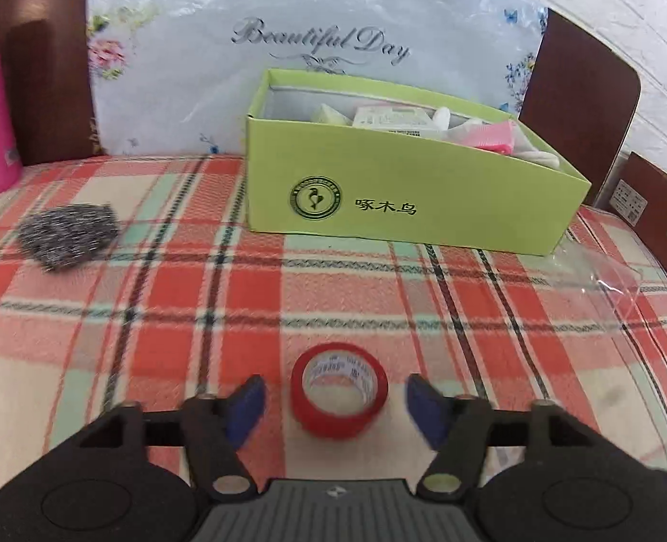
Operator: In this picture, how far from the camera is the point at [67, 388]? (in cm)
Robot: The distance between the lens and the point at [67, 388] is 14.4 cm.
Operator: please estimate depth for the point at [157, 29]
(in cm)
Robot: The range from the camera to the point at [157, 29] is 25.6 cm.
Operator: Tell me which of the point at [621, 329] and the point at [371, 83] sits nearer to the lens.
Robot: Looking at the point at [621, 329] and the point at [371, 83], what sits nearer the lens is the point at [621, 329].
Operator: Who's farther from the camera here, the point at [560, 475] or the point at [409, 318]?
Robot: Of the point at [560, 475] and the point at [409, 318], the more distant from the viewpoint is the point at [409, 318].
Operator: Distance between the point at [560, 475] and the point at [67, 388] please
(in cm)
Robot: Measured in 3D, the distance from the point at [560, 475] to the point at [67, 388] is 21.2 cm.
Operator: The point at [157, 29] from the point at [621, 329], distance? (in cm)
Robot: The point at [621, 329] lies at a distance from the point at [157, 29] of about 52.9 cm.
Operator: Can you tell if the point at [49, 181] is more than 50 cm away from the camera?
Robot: nope
